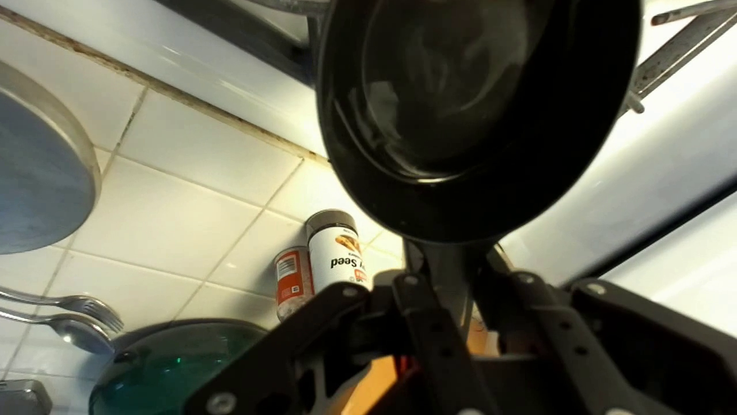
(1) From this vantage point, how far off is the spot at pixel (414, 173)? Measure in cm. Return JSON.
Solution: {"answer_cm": 16.5}
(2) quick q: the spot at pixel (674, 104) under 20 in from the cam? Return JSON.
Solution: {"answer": true}
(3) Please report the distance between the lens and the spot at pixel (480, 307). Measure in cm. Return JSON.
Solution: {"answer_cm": 15.0}
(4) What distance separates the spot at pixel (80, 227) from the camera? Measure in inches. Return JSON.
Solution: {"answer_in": 12.8}
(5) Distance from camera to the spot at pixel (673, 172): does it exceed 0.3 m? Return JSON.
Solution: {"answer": true}
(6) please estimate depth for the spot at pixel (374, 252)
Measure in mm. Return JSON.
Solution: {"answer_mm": 427}
